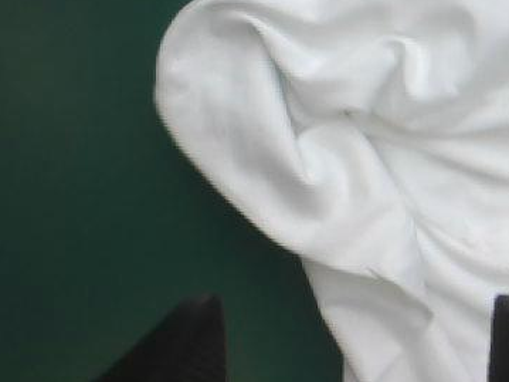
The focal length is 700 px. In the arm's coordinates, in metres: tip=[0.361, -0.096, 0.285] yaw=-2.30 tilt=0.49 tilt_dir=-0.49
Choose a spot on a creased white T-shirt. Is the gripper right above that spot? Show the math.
Creased white T-shirt: pixel (437, 122)
Going straight down, the gripper lands at: (413, 277)
Error right in the picture ~ 0.013 m
Error up in the picture ~ 0.071 m
Picture right, in the arm's axes = (cos(yaw), sin(yaw)) = (cos(-2.30), sin(-2.30)) = (-0.666, -0.746)
Picture up, in the arm's axes = (-sin(yaw), cos(yaw)) = (0.746, -0.666)
Move = error right * picture right + error up * picture up = 0.013 * (-0.666, -0.746) + 0.071 * (0.746, -0.666) = (0.044, -0.057) m
New position = tip + move = (0.361, -0.096) + (0.044, -0.057) = (0.405, -0.153) m
Length of the move = sqrt(0.044**2 + (-0.057)**2) = 0.072 m
Lined up (within 0.02 m)? 0.072 >= 0.02, so no
